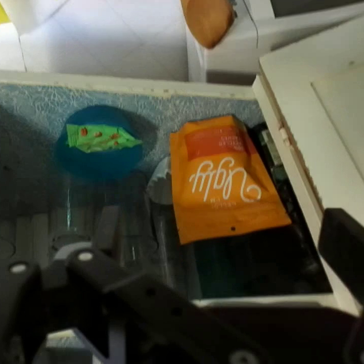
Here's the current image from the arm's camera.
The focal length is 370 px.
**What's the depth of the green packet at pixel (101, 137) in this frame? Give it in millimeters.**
About 471 millimeters

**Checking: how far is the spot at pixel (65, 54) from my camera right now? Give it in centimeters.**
About 82.6 centimeters

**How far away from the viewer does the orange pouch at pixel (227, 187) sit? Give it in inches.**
About 19.4 inches

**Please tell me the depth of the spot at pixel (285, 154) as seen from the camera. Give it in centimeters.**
About 47.6 centimeters

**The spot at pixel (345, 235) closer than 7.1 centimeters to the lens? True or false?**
False

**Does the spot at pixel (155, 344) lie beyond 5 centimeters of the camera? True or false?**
True

